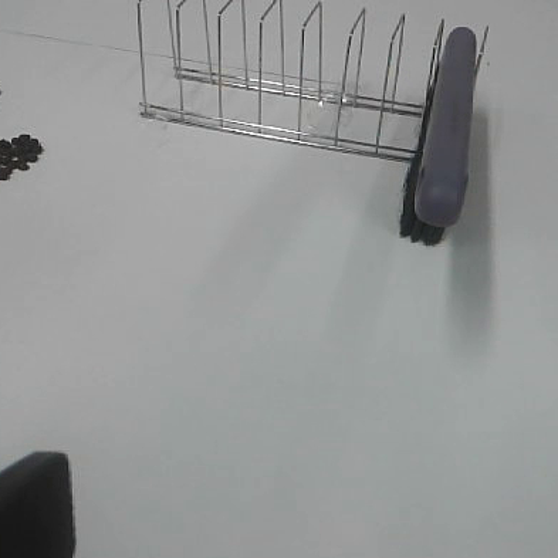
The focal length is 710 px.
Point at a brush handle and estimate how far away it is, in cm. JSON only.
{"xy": [445, 159], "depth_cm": 40.0}
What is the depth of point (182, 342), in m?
0.472
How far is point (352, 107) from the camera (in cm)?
70.5
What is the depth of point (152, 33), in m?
0.775
